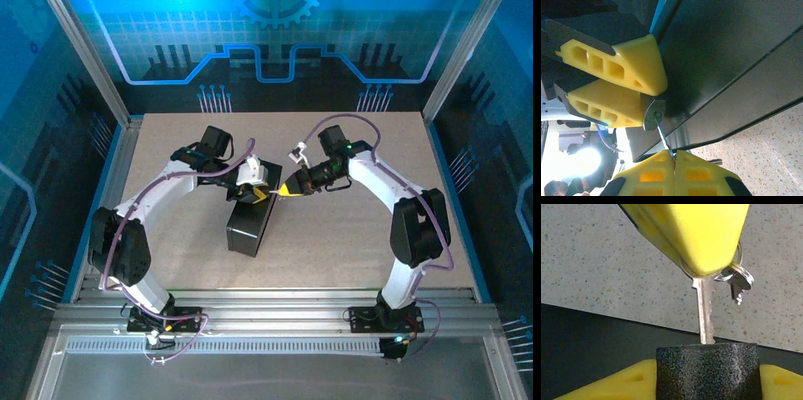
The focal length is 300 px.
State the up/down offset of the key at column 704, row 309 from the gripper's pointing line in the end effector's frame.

up by 1.6 cm

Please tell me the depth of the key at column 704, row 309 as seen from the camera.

10.1 cm

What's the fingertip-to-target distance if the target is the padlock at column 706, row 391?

1.1 cm

